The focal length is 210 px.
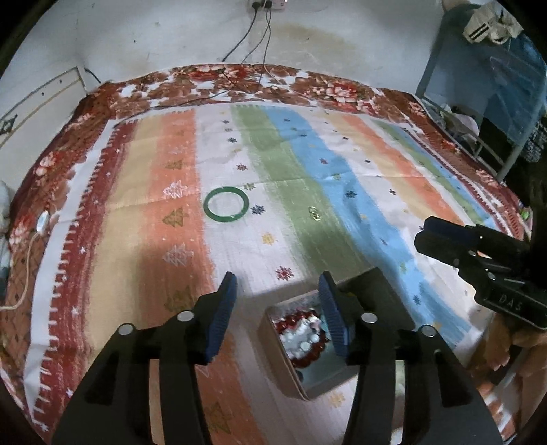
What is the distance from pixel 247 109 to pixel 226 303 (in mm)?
657

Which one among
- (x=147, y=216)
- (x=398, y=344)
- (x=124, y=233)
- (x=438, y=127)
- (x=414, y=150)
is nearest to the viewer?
(x=398, y=344)

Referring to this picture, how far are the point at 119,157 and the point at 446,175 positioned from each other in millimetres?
1075

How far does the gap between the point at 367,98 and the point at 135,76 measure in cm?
121.1

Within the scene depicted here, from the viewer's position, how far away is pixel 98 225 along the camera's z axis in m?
0.256

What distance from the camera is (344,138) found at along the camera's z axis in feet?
1.904

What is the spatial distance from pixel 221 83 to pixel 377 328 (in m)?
0.948

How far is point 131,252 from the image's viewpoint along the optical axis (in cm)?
24.3

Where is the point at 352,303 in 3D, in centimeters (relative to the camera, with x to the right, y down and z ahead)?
(3.5, 3.6, 8.9)

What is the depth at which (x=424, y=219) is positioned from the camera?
1.322 feet

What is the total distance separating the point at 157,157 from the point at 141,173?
5.6 centimetres

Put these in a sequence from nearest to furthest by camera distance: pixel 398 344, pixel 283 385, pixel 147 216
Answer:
pixel 398 344 → pixel 283 385 → pixel 147 216

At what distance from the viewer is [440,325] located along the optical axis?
232 millimetres

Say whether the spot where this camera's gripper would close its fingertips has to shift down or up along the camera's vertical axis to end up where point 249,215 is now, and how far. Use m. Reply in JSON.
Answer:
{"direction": "up", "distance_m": 0.051}

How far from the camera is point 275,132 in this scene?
0.523 meters

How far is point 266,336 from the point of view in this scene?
17.9cm

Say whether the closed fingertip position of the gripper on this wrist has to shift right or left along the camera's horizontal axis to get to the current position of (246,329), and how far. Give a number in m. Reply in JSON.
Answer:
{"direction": "left", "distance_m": 0.034}

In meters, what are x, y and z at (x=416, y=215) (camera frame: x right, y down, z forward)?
(0.319, -0.024, 0.404)

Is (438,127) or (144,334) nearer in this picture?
(144,334)

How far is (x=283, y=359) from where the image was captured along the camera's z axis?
0.471ft

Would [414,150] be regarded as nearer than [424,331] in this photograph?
No

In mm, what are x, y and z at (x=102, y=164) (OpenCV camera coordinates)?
(-410, -145, 349)

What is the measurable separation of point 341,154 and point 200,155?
13.48 inches

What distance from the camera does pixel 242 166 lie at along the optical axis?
402 millimetres

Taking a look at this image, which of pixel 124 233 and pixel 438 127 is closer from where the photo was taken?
pixel 124 233

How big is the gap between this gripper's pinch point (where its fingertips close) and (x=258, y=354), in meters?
0.123

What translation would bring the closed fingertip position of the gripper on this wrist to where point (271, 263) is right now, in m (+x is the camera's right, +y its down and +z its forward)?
(-0.007, 0.015, 0.146)
